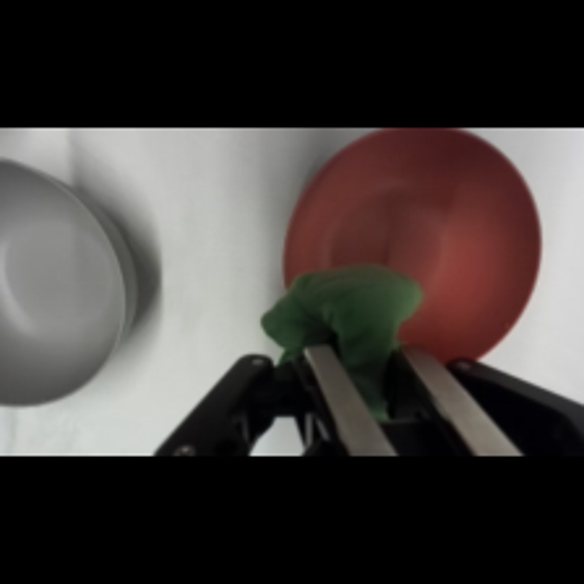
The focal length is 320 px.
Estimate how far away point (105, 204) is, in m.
0.26
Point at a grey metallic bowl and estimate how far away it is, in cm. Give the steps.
Position in the image: (69, 277)
Endpoints: (67, 191), (67, 394)
Span in the image = 394 - 191 = 203 px
Actual span ~ 16.1 cm
Distance = focal length * actual span / span in the image = 320 * 16.1 / 203 = 25.4 cm
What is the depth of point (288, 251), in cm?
21.0
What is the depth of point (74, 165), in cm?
25.6
